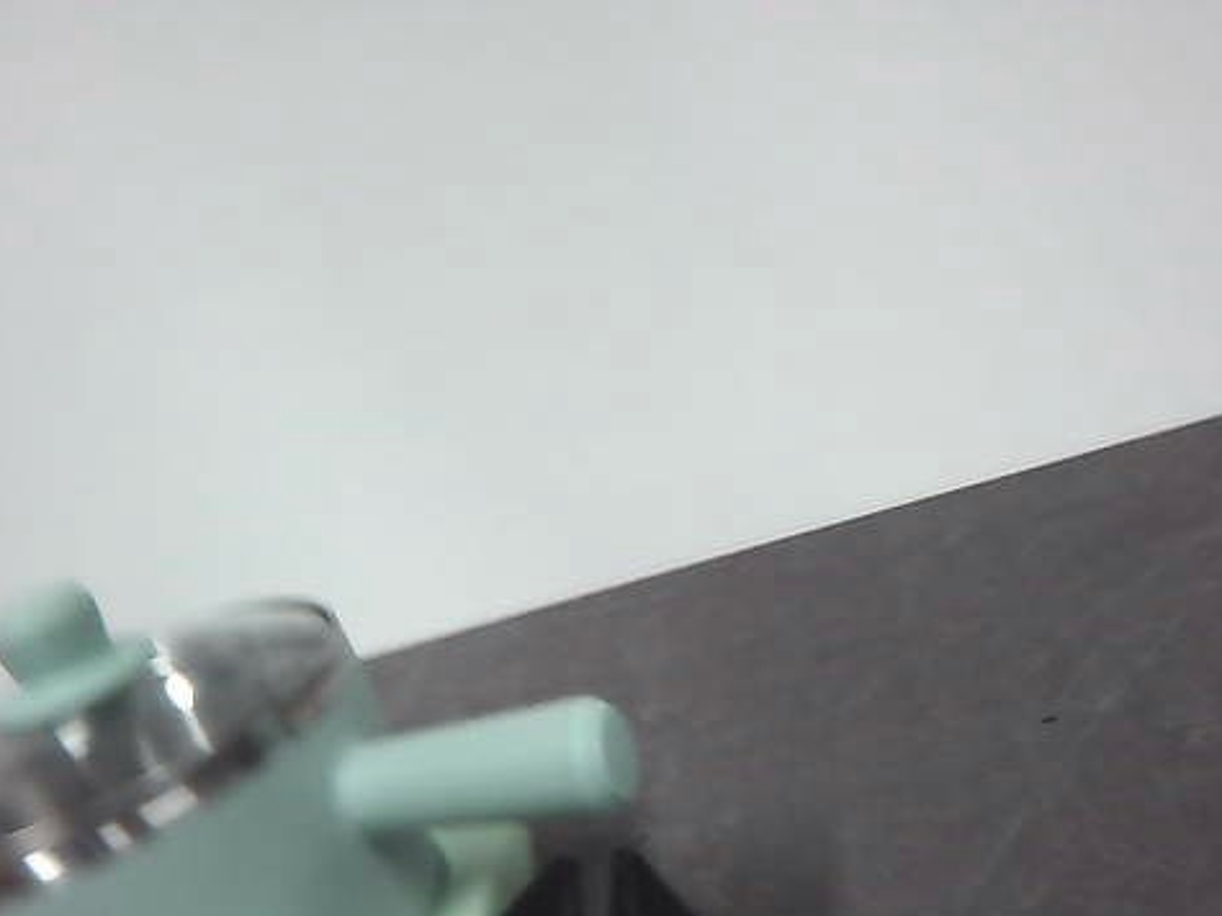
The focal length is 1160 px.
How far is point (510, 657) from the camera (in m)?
0.72
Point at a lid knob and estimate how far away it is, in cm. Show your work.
Location: (50, 641)
Edges: (31, 596), (86, 706)
Size in pixels = sqrt((86 - 31)^2 + (706 - 596)^2) = 123 px
Physical size ≈ 3.8 cm
Depth = focal length * physical size / size in pixels = 1160 * 3.8 / 123 = 35.8 cm
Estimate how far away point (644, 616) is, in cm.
70.4
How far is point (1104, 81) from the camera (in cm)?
62.9
